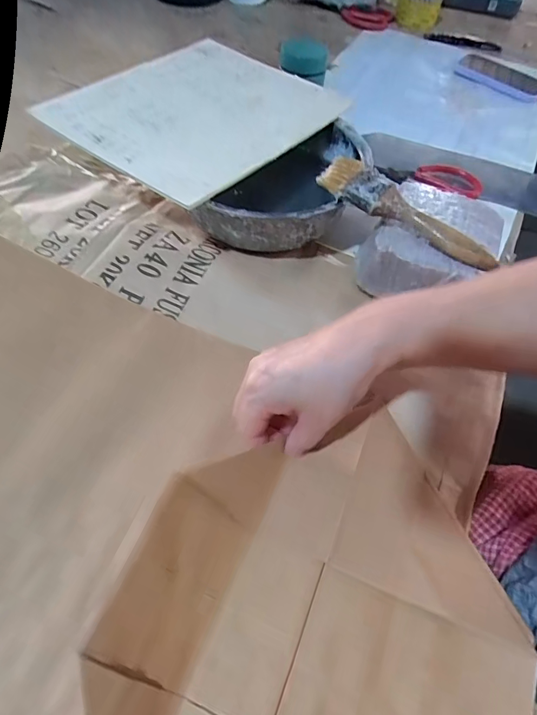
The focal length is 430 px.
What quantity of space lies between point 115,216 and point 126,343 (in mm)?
176

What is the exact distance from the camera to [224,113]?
481mm

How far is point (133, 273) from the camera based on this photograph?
1.427 ft

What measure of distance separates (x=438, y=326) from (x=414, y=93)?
67.3 cm

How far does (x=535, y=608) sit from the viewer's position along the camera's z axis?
0.923 ft

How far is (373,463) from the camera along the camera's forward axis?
324 mm

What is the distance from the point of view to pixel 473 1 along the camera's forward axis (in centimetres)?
98.9

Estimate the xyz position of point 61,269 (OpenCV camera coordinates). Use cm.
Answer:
(-20.4, -8.7, 42.5)

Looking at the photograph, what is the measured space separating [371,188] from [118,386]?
0.292m

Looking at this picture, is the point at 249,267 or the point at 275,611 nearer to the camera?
the point at 275,611

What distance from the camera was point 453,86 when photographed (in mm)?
774

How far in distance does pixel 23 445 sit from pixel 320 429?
0.223 meters

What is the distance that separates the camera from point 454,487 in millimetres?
336

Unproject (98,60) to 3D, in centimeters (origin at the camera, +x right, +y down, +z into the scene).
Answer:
(-30.0, -52.6, 75.9)

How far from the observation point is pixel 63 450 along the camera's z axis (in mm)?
326

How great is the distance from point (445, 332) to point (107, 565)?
0.266 m

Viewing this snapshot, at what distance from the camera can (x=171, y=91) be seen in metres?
0.505

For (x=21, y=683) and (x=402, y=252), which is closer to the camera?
(x=21, y=683)

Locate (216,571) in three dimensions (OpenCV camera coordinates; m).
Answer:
(-0.033, 0.136, 0.272)

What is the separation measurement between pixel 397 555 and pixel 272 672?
10.5 cm

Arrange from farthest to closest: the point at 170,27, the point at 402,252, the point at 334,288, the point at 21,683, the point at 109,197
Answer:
the point at 170,27 → the point at 109,197 → the point at 334,288 → the point at 402,252 → the point at 21,683

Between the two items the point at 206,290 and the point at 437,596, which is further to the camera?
the point at 206,290

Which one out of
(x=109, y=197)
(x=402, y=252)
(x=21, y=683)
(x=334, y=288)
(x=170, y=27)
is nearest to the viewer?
(x=21, y=683)
